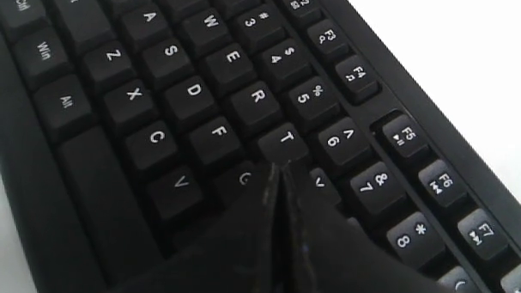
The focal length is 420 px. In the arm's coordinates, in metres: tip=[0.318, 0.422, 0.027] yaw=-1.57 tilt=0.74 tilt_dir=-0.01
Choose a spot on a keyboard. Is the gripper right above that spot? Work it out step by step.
Keyboard: pixel (191, 52)
Where the gripper would land: (277, 221)
Gap right in the image ≈ -0.033 m
Gap up in the image ≈ 0.062 m
Image right, in the arm's axes = (cos(yaw), sin(yaw)) = (cos(-1.57), sin(-1.57)) = (0.001, -1.000)
Image up, in the arm's axes = (-sin(yaw), cos(yaw)) = (1.000, 0.001)
Move = gap right * image right + gap up * image up = -0.033 * (0.001, -1.000) + 0.062 * (1.000, 0.001) = (0.062, 0.033) m
New position = tip + move = (0.318, 0.422) + (0.062, 0.033) = (0.380, 0.455) m
Distance to move = sqrt(0.062^2 + 0.033^2) = 0.070 m
Lined up (within 0.02 m)? 0.070 >= 0.02, so no
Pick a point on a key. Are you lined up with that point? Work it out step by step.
Key: pixel (43, 61)
Where the gripper would land: (277, 221)
Gap right in the image ≈ -0.087 m
Gap up in the image ≈ 0.057 m
Image right, in the arm's axes = (cos(yaw), sin(yaw)) = (cos(-1.57), sin(-1.57)) = (0.001, -1.000)
Image up, in the arm's axes = (-sin(yaw), cos(yaw)) = (1.000, 0.001)
Move = gap right * image right + gap up * image up = -0.087 * (0.001, -1.000) + 0.057 * (1.000, 0.001) = (0.057, 0.087) m
New position = tip + move = (0.318, 0.422) + (0.057, 0.087) = (0.375, 0.509) m
Distance to move = sqrt(0.057^2 + 0.087^2) = 0.104 m
Lined up (within 0.02 m)? 0.104 >= 0.02, so no
